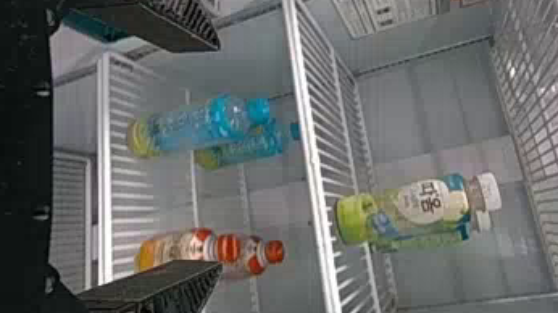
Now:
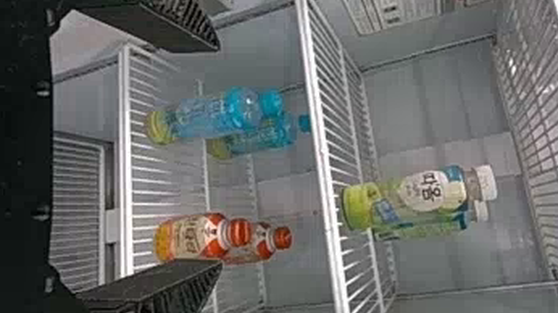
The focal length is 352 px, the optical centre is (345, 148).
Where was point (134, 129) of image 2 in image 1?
[115, 142]
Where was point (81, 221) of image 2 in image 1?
[67, 238]
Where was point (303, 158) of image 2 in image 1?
[295, 169]
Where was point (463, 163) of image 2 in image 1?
[463, 170]
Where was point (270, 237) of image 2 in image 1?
[261, 252]
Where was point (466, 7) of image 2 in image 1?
[462, 7]
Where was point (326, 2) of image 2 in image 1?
[316, 4]
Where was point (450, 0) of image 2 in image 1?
[445, 0]
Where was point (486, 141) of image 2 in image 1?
[485, 145]
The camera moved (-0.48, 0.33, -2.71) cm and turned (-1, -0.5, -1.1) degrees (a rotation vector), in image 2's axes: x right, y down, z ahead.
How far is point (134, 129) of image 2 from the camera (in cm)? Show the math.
Same point in image 1: (115, 142)
Lens distortion: small
Corrected for the turn = (115, 142) rotated by (1, 0.5, 1.1) degrees = (119, 132)
Shift in x = 119 − 134 = -15 px
Pixels from centre = 119 − 345 = -226 px
Depth = (focal length × move right − pixels from centre × move ahead) / shift = (352 × (-0.48) − (-226) × (-2.71)) / (-15) = (-168.96 − 612.46) / (-15) = -781.42 / (-15) = 52.1 cm
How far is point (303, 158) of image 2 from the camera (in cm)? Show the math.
Same point in image 1: (295, 169)
Lens distortion: small
Corrected for the turn = (295, 169) rotated by (1, 0.5, 1.1) degrees = (298, 162)
Shift in x = 298 − 303 = -5 px, too small to triangulate
Depth by eye ≈ 77.6 cm
